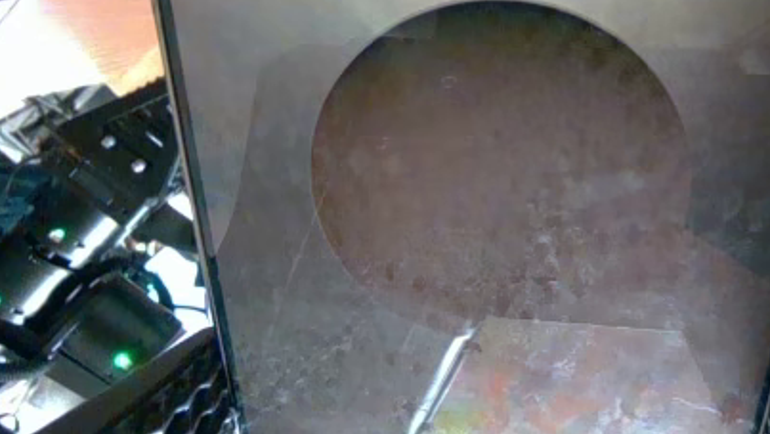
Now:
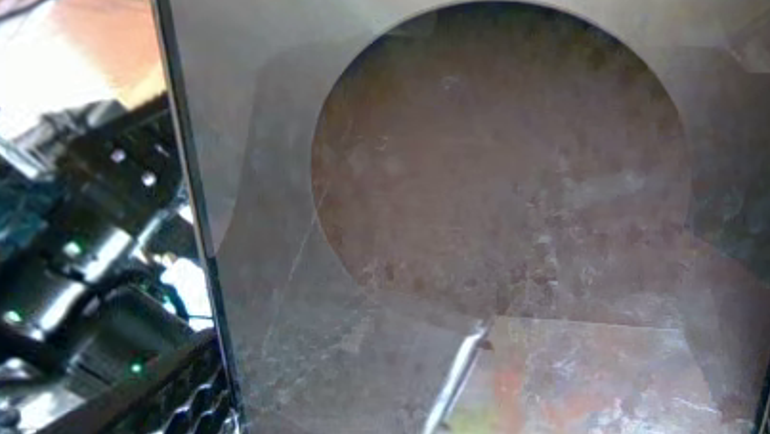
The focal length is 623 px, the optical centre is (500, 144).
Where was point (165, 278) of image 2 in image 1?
[149, 266]
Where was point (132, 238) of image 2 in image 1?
[119, 225]
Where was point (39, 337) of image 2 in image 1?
[20, 323]
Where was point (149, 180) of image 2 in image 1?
[139, 168]
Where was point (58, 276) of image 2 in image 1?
[42, 261]
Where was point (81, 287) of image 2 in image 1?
[65, 273]
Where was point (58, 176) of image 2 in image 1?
[44, 161]
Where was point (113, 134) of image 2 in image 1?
[103, 120]
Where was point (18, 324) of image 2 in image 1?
out of view
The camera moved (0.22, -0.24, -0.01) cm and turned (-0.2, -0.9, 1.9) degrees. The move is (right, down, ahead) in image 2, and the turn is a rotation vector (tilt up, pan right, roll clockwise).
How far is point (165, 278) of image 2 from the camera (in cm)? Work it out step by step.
In image 1: (149, 266)
Lens distortion: small
Corrected for the turn = (149, 266) rotated by (0.2, 0.9, -1.9) degrees = (166, 274)
Disparity in y = 274 - 278 = -4 px, too small to triangulate
Depth by eye: about 41.2 cm
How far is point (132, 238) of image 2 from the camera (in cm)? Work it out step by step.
In image 1: (119, 225)
Lens distortion: small
Corrected for the turn = (119, 225) rotated by (0.2, 0.9, -1.9) degrees = (135, 234)
Disparity in y = 234 - 238 = -4 px, too small to triangulate
Depth by eye: about 38.2 cm
